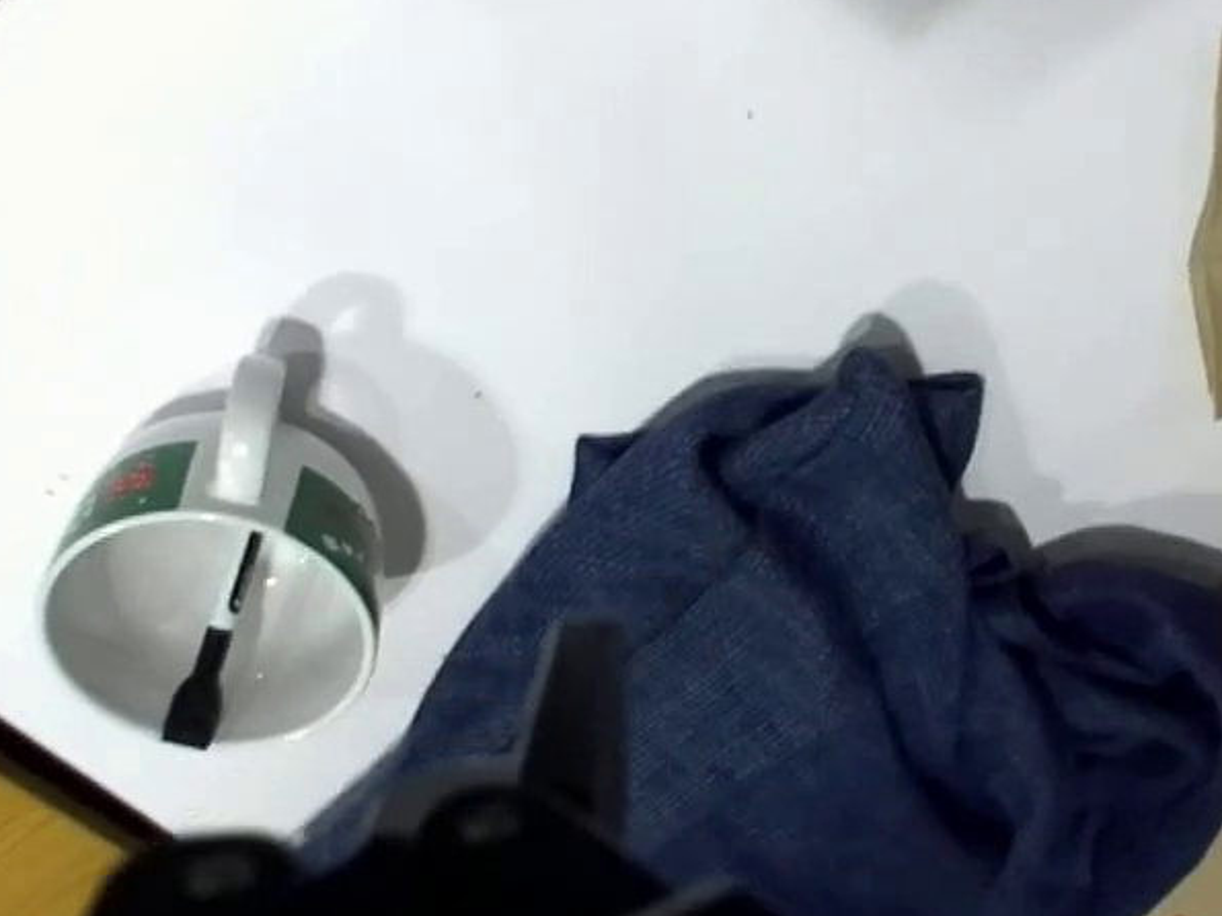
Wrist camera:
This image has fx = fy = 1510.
The estimated depth of the mug @ (126, 613) from the camera is 24 in.
In reality, the mug @ (126, 613) is 5 in wide.
Measured from the camera, the black marker @ (200, 691) is 24 in away.
